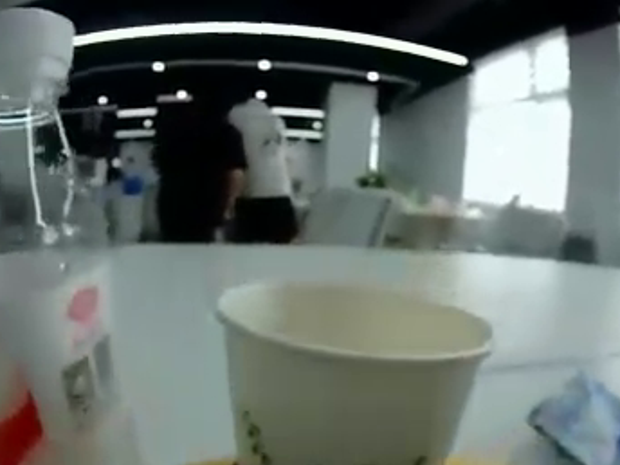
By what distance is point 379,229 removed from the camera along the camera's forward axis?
1634 millimetres

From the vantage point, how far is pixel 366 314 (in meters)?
0.119

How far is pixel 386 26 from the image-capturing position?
388.7 centimetres

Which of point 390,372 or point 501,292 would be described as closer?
point 390,372

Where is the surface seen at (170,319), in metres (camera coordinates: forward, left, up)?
(0.350, 0.138, -0.081)

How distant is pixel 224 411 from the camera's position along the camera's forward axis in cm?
20.2

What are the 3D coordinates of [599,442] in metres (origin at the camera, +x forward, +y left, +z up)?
(0.138, -0.157, -0.106)

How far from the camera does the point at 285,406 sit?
68 mm

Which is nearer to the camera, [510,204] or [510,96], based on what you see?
[510,204]

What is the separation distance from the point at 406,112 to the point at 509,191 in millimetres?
2885

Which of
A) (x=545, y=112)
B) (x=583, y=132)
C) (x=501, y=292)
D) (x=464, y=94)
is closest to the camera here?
(x=501, y=292)

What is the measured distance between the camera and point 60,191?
7.7 cm

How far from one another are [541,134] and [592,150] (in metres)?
0.723

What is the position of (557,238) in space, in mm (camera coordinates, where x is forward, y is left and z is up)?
(2106, -1592, 22)

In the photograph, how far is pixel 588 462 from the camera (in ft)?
0.413

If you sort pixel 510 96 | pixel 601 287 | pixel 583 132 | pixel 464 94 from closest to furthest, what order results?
pixel 601 287, pixel 583 132, pixel 510 96, pixel 464 94

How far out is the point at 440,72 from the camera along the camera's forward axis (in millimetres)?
4929

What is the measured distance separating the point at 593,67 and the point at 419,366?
3.460 m

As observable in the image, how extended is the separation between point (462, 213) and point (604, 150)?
1.363 m

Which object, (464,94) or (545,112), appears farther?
(464,94)

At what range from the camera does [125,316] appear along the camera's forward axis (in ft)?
1.155

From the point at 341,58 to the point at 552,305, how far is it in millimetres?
5166

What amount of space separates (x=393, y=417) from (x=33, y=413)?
77mm
